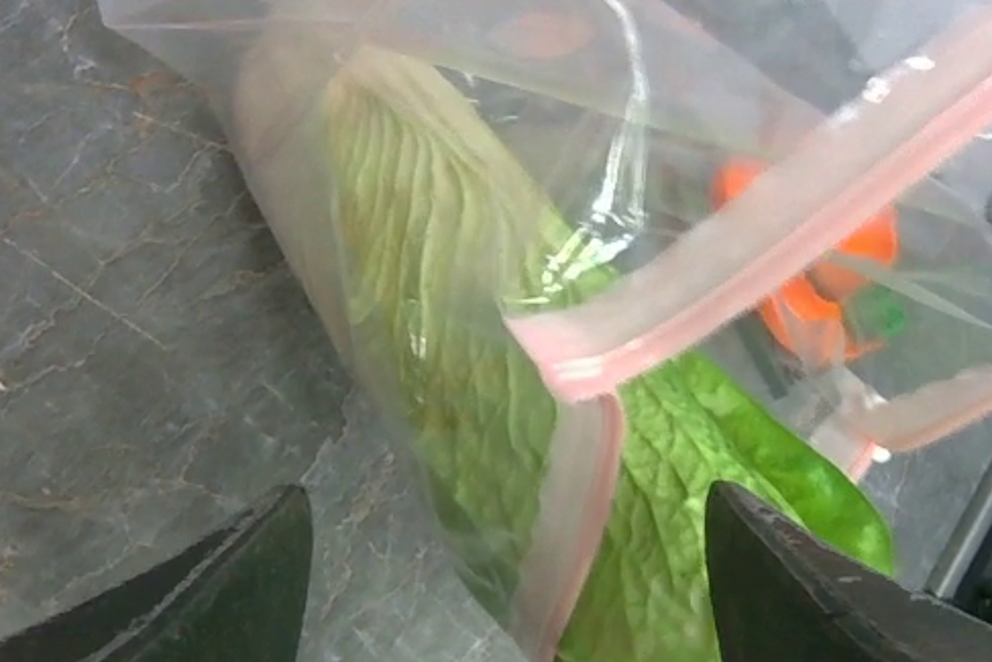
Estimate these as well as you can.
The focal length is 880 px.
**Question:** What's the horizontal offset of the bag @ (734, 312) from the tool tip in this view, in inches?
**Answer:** 1.3 inches right

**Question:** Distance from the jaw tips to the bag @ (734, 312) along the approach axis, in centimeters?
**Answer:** 1.0 centimeters

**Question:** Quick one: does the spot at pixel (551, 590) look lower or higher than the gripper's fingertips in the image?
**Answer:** lower

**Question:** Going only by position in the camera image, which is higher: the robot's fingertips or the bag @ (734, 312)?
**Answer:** the bag @ (734, 312)

